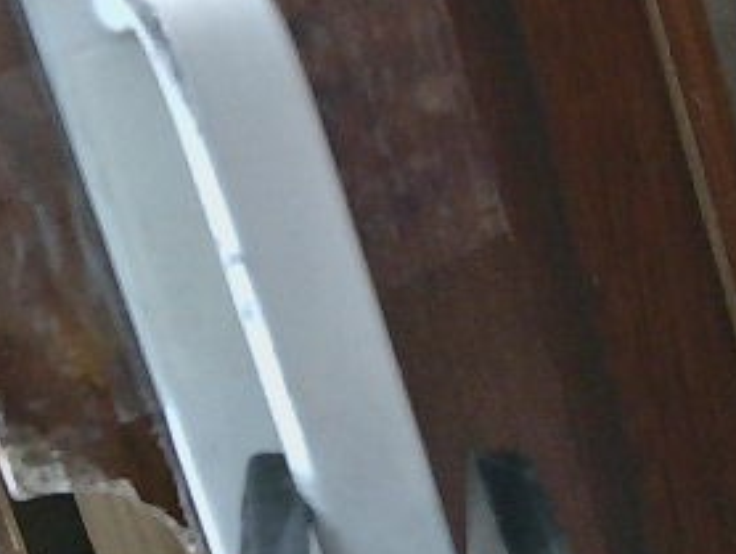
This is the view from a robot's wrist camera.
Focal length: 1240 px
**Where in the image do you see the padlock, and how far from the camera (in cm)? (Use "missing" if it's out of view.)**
missing

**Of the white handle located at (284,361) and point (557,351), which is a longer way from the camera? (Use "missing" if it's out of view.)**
It's point (557,351).

